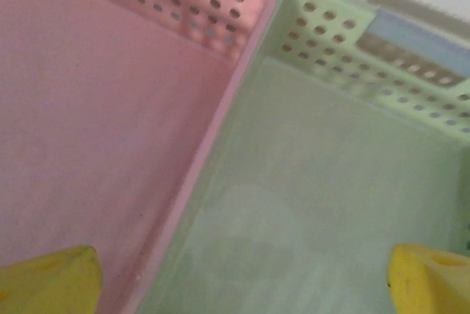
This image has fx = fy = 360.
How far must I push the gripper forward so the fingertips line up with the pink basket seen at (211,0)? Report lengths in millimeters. Something like 184 millimeters.
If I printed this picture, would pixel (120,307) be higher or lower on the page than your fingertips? In the picture, pixel (120,307) appears lower than the fingertips.
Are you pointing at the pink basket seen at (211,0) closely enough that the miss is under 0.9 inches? no
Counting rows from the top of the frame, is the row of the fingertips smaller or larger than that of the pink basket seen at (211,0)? The row number is larger for the fingertips.
